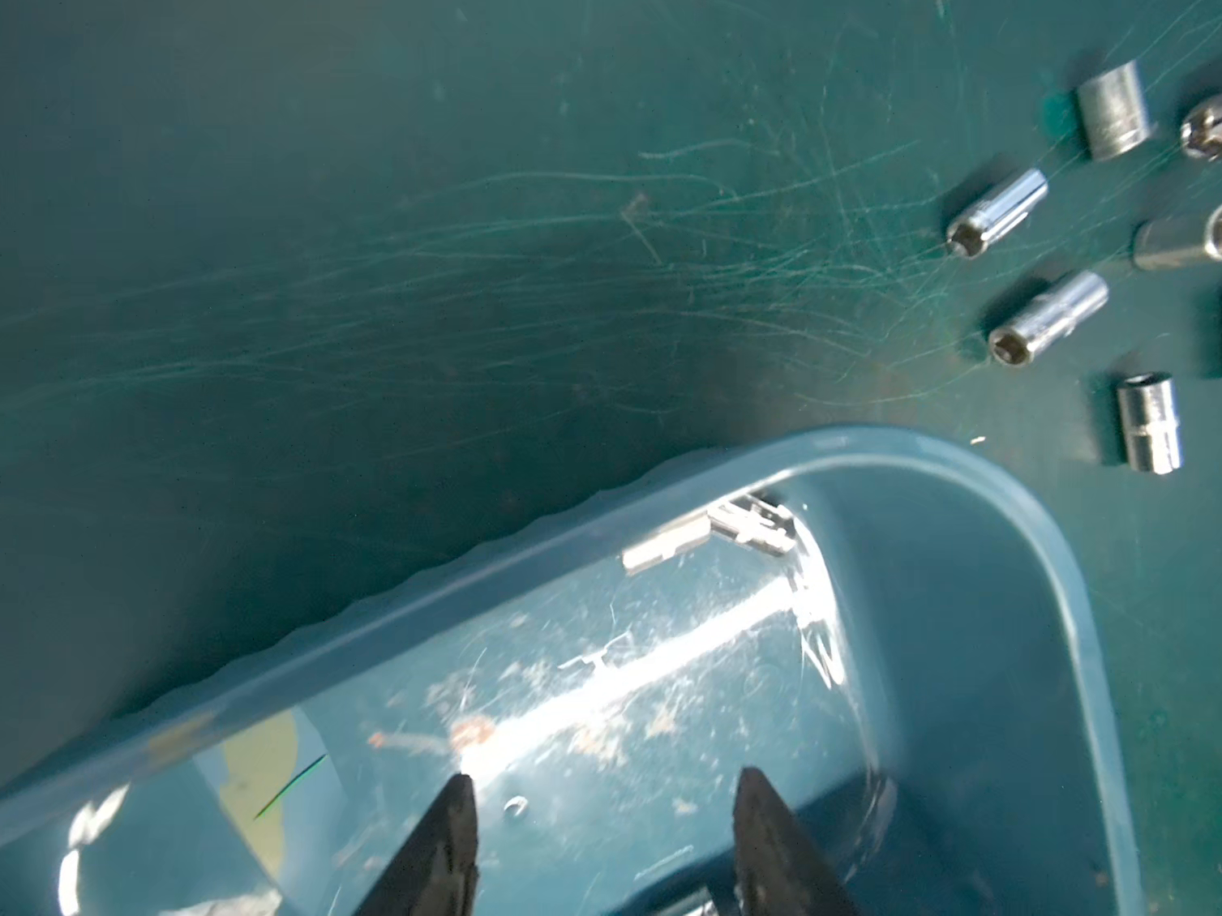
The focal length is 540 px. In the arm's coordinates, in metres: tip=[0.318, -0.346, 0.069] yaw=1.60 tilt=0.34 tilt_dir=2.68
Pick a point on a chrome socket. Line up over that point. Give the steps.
Chrome socket: pixel (1050, 316)
Where the gripper would land: (575, 618)
Gap right in the image ~ 0.128 m
Gap up in the image ~ 0.074 m
Image right, in the arm's axes = (cos(yaw), sin(yaw)) = (cos(1.60), sin(1.60)) = (-0.029, 1.000)
Image up, in the arm's axes = (-sin(yaw), cos(yaw)) = (-1.000, -0.029)
Move = gap right * image right + gap up * image up = 0.128 * (-0.029, 1.000) + 0.074 * (-1.000, -0.029) = (-0.078, 0.126) m
Target = tip + move = (0.318, -0.346) + (-0.078, 0.126) = (0.240, -0.220) m
Length of the move = sqrt((-0.078)**2 + 0.126**2) = 0.148 m
Lined up before moving (within 0.02 m)? 0.148 >= 0.02, so no
